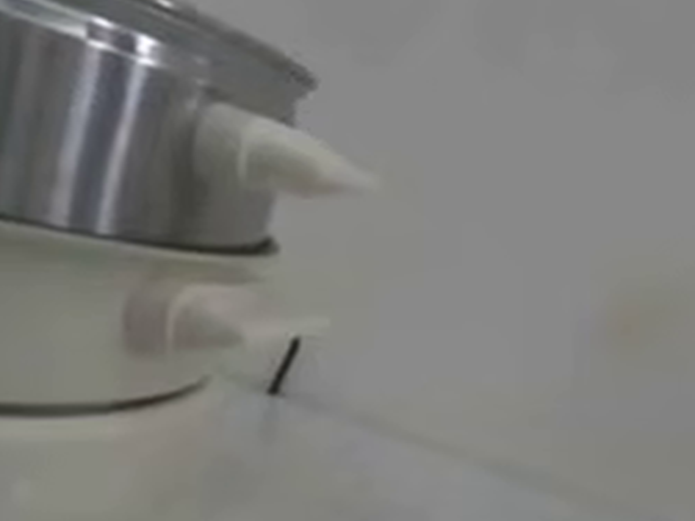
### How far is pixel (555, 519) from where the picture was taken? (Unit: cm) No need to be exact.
About 59 centimetres

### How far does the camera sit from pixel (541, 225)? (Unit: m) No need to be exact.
About 0.66 metres

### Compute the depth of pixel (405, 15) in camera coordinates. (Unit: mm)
About 681 millimetres

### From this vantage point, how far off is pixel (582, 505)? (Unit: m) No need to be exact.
About 0.63 metres

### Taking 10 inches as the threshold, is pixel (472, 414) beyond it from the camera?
Yes

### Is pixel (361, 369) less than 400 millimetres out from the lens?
No

